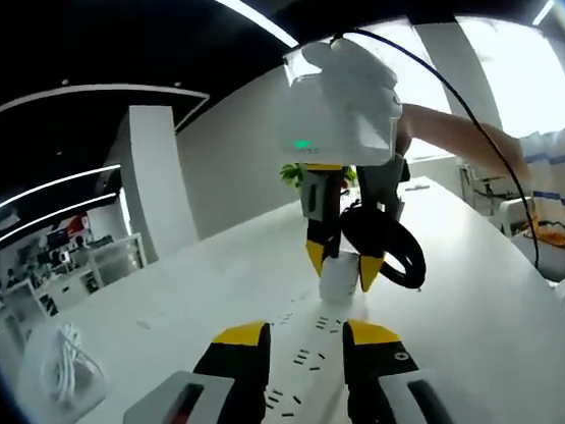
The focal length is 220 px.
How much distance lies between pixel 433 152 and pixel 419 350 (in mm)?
2234

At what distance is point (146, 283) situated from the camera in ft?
1.73

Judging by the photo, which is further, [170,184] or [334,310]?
[170,184]

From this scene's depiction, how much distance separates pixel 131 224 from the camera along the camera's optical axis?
2499 mm

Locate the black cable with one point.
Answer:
(393,248)

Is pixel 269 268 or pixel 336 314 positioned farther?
pixel 269 268

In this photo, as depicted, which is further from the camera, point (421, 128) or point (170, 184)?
point (170, 184)

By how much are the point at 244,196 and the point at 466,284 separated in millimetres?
2969

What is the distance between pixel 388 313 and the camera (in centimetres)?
19.8

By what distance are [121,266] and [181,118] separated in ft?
8.98

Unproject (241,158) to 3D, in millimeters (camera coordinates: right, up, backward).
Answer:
(-574, 747, -2920)

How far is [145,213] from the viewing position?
2263mm

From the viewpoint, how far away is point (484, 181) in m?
1.36

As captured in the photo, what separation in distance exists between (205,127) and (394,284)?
11.489 ft

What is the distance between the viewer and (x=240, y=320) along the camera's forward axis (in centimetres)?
26.5

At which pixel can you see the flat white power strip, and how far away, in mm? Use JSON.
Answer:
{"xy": [306, 360], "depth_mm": 160}

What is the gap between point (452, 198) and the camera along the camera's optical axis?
584mm

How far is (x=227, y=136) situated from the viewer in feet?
9.67

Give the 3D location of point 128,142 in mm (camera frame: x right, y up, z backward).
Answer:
(-2033, 934, -2194)

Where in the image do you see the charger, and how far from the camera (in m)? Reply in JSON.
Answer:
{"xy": [337, 275], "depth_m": 0.207}
